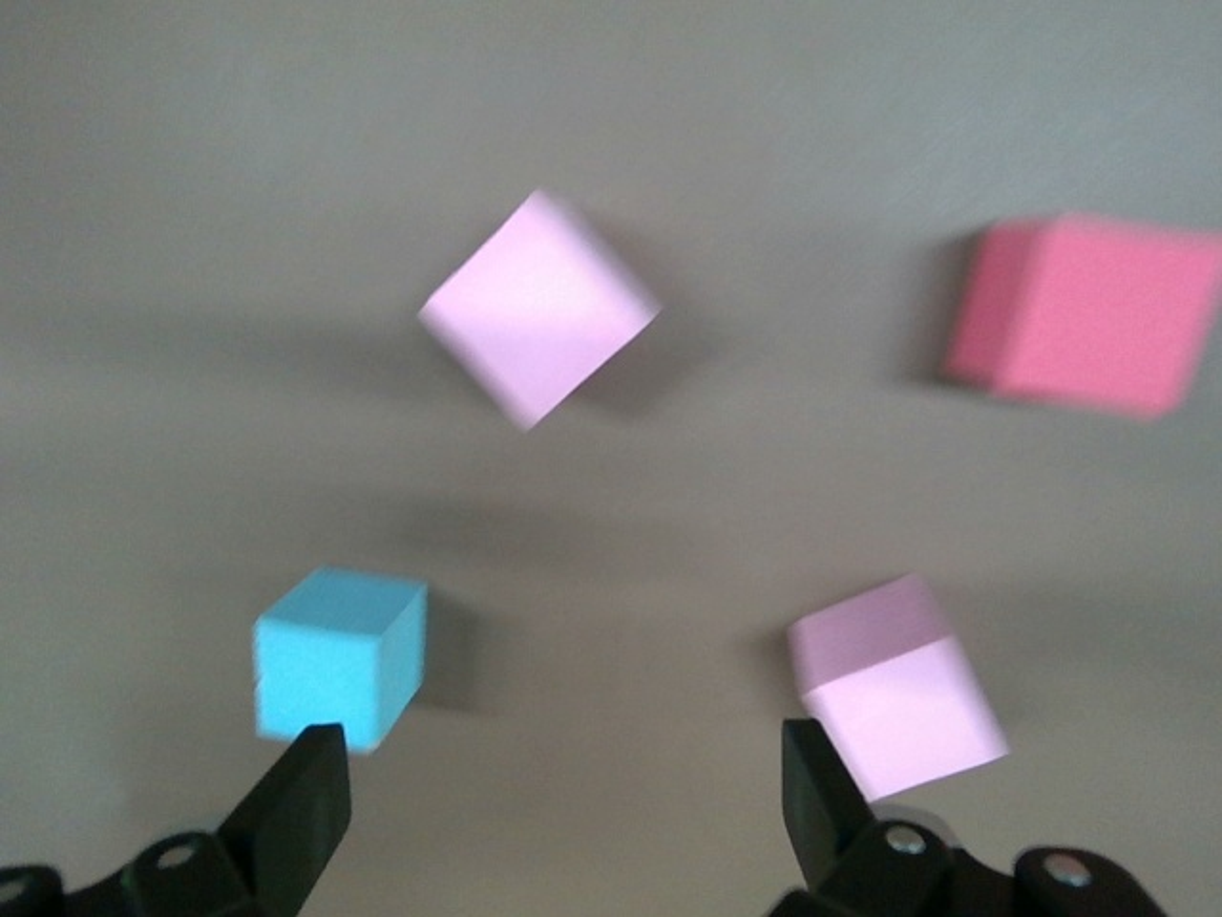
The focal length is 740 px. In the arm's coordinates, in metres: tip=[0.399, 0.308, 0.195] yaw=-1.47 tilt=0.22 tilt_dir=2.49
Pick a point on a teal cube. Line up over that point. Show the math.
Teal cube: at (340, 640)
Going straight down, the gripper lands at: (650, 475)
Error right in the image ≈ -0.131 m
Error up in the image ≈ -0.061 m
Image right, in the arm's axes = (cos(yaw), sin(yaw)) = (cos(-1.47), sin(-1.47)) = (0.101, -0.995)
Image up, in the arm's axes = (-sin(yaw), cos(yaw)) = (0.995, 0.101)
Move = error right × image right + error up × image up = -0.131 × (0.101, -0.995) + (-0.061) × (0.995, 0.101) = (-0.074, 0.124) m
Target = tip + move = (0.399, 0.308) + (-0.074, 0.124) = (0.325, 0.432) m
Length of the move = √((-0.074)² + 0.124²) = 0.144 m
Lined up before moving (within 0.02 m)? 0.144 ≥ 0.02, so no
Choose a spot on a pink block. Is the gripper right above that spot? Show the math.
Pink block: at (541, 306)
Going straight down, the gripper lands at: (650, 475)
Error right in the image ≈ -0.033 m
Error up in the image ≈ 0.083 m
Image right, in the arm's axes = (cos(yaw), sin(yaw)) = (cos(-1.47), sin(-1.47)) = (0.101, -0.995)
Image up, in the arm's axes = (-sin(yaw), cos(yaw)) = (0.995, 0.101)
Move = error right × image right + error up × image up = -0.033 × (0.101, -0.995) + 0.083 × (0.995, 0.101) = (0.079, 0.041) m
Target = tip + move = (0.399, 0.308) + (0.079, 0.041) = (0.478, 0.349) m
Length of the move = √(0.079² + 0.041²) = 0.089 m
Lined up (within 0.02 m)? 0.089 ≥ 0.02, so no
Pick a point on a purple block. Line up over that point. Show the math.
Purple block: at (888, 686)
Going straight down, the gripper lands at: (650, 475)
Error right in the image ≈ 0.103 m
Error up in the image ≈ -0.068 m
Image right, in the arm's axes = (cos(yaw), sin(yaw)) = (cos(-1.47), sin(-1.47)) = (0.101, -0.995)
Image up, in the arm's axes = (-sin(yaw), cos(yaw)) = (0.995, 0.101)
Move = error right × image right + error up × image up = 0.103 × (0.101, -0.995) + (-0.068) × (0.995, 0.101) = (-0.057, -0.109) m
Target = tip + move = (0.399, 0.308) + (-0.057, -0.109) = (0.342, 0.199) m
Length of the move = √((-0.057)² + (-0.109)²) = 0.123 m
Lined up before moving (within 0.02 m)? 0.123 ≥ 0.02, so no
